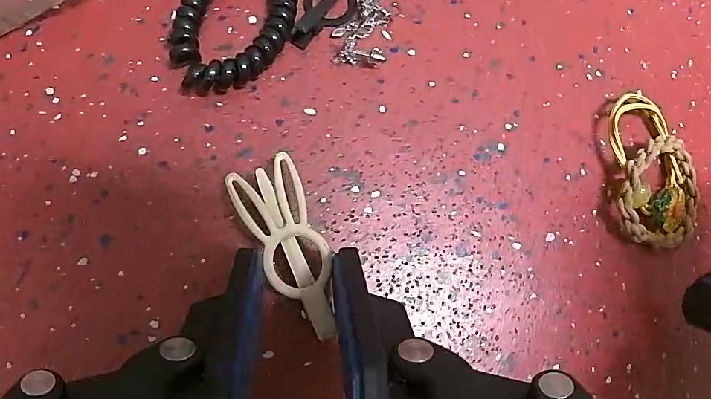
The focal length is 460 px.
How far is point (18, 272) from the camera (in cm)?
13.0
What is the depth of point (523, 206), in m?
0.15
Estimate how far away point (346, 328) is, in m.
0.09
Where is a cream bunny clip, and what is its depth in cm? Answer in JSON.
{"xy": [287, 232], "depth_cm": 13.0}
